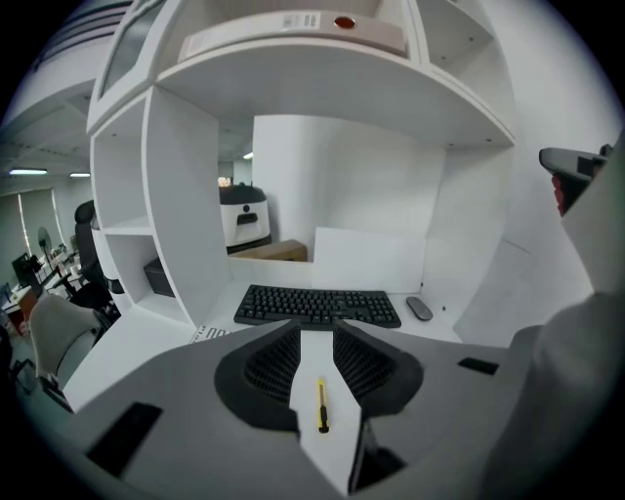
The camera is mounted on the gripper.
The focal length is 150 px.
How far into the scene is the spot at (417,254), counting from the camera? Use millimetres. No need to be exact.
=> Around 459 millimeters.
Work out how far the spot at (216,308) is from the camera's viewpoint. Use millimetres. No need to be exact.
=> Around 357 millimeters.
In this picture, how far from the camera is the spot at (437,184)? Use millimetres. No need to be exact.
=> Around 396 millimeters.
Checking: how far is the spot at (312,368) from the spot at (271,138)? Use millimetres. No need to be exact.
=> Around 1424 millimeters.
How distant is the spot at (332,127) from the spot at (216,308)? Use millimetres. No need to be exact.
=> Around 942 millimeters.
